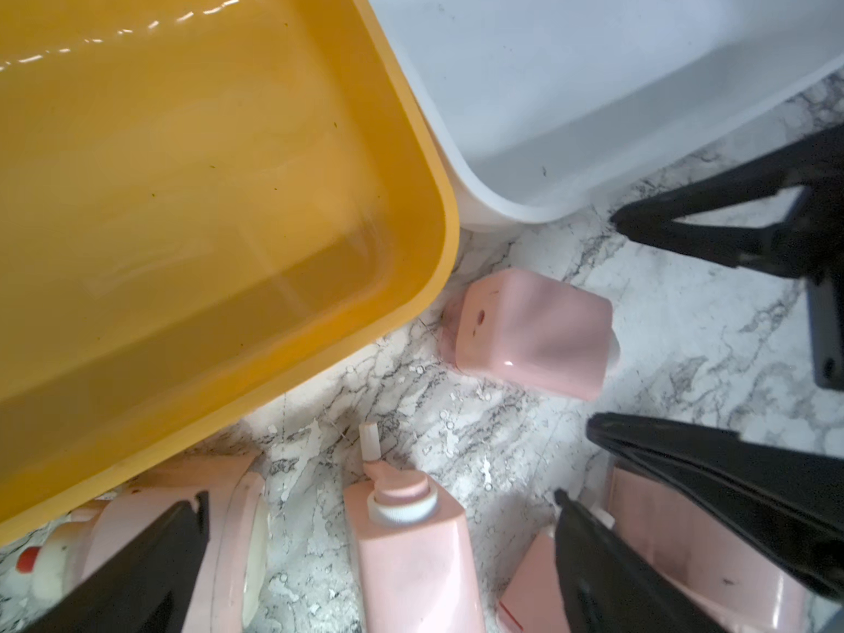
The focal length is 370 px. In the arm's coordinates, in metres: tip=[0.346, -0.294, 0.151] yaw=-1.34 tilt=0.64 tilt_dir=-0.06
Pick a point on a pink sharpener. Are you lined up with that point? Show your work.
Pink sharpener: at (414, 555)
Where the gripper would land if it went straight down: (325, 428)
Gap right in the picture ≈ 0.031 m
Gap up in the picture ≈ -0.038 m
Picture right, in the arm's axes = (cos(yaw), sin(yaw)) = (cos(-1.34), sin(-1.34)) = (0.229, -0.973)
Picture up, in the arm's axes = (-sin(yaw), cos(yaw)) = (0.973, 0.229)
Move = gap right × picture right + gap up × picture up = 0.031 × (0.229, -0.973) + (-0.038) × (0.973, 0.229) = (-0.030, -0.039) m
Goal = tip + move = (0.346, -0.294) + (-0.030, -0.039) = (0.316, -0.333) m
Length of the move = √((-0.030)² + (-0.039)²) = 0.049 m
Lined up (within 0.02 m)? 0.049 ≥ 0.02, so no
